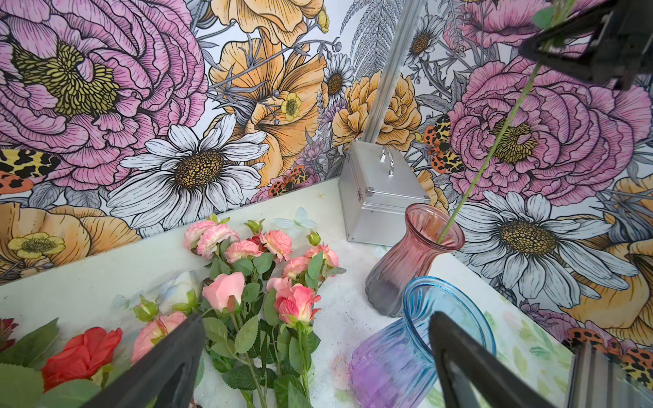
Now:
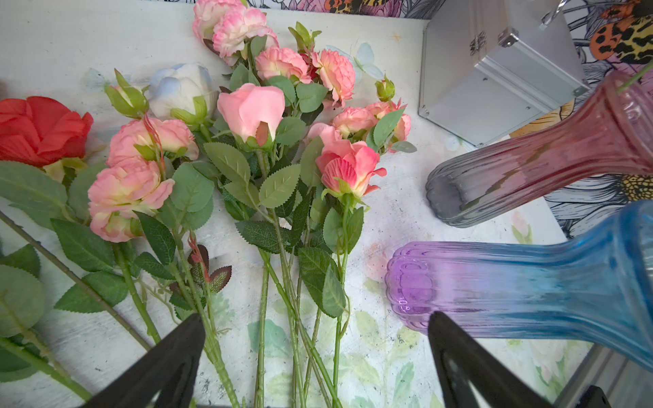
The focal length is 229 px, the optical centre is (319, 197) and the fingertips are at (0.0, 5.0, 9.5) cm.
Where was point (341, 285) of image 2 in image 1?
[307, 399]
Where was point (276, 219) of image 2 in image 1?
[249, 360]
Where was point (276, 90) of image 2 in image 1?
[237, 273]
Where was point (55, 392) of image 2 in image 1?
out of view
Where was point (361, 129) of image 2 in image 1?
[302, 271]
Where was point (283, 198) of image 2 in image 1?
[251, 342]
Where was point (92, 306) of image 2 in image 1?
out of view
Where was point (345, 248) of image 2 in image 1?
[304, 367]
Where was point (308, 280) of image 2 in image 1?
[283, 406]
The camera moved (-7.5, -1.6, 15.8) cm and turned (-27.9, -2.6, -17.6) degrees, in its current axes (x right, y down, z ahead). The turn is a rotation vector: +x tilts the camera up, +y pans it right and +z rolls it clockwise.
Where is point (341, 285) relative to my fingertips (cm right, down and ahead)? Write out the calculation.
Same point in image 1: (307, 399)
Lens distortion: small
Corrected for the turn = (307, 399) rotated by (27.9, 2.6, 17.6) degrees = (287, 245)
Disparity in x = 287 - 341 = -54 px
Pixels from centre = 287 - 319 = -32 px
Depth = (focal length * move right - pixels from centre * move ahead) / disparity = (229 * (-7.5) - (-32) * 15.8) / (-54) = (-1717.5 - (-505.6)) / (-54) = -1211.9 / (-54) = 22.4 cm
Right of the camera: about 2.1 cm
Down from the camera: about 8.1 cm
From the fingertips = (right, down, depth) - fingertips = (2.1, 8.1, 22.4) - (0.0, 5.0, 9.5) = (2.1, 3.1, 12.9) cm
Is that point where the fingertips would close? no
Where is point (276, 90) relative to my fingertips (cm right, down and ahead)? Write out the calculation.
Same point in image 1: (237, 273)
Lens distortion: small, but non-square pixels can throw off triangulation
Depth: about 22.2 cm
Right of the camera: about -4.2 cm
Down from the camera: about -9.7 cm
From the fingertips = (right, down, depth) - fingertips = (-4.2, -9.7, 22.2) - (0.0, 5.0, 9.5) = (-4.2, -14.7, 12.7) cm
Is that point where the fingertips would close? no
